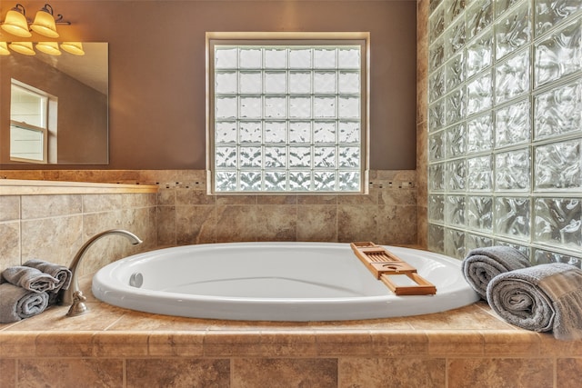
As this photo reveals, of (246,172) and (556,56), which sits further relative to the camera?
(246,172)

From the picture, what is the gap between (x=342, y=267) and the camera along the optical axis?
65.1 inches

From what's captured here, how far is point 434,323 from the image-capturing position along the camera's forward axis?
75cm

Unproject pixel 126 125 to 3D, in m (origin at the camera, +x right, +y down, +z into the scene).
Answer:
(-1.15, -0.48, 1.99)

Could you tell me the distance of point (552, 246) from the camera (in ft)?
3.06

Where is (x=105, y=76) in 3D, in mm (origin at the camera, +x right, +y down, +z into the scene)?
(-1286, -815, 1973)

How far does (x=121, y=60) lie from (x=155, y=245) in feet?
4.31

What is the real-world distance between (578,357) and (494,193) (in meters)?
0.69

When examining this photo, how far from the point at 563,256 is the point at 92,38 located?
2.81 metres

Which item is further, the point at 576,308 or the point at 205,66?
the point at 205,66

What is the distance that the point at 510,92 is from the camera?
111 cm

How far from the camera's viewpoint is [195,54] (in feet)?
6.57

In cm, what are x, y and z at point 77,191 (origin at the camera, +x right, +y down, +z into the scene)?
(-91, -1, 121)

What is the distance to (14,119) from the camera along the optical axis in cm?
192

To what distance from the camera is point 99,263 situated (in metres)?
1.35

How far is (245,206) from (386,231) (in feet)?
3.28

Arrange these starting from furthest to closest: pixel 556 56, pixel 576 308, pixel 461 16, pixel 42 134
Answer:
pixel 42 134
pixel 461 16
pixel 556 56
pixel 576 308

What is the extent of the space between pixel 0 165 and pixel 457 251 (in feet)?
9.75

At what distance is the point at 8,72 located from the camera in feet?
6.39

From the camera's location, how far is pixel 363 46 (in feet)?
6.68

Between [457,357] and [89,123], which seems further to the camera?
[89,123]

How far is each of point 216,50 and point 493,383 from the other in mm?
2298

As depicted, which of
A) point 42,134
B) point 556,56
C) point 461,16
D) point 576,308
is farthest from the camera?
point 42,134
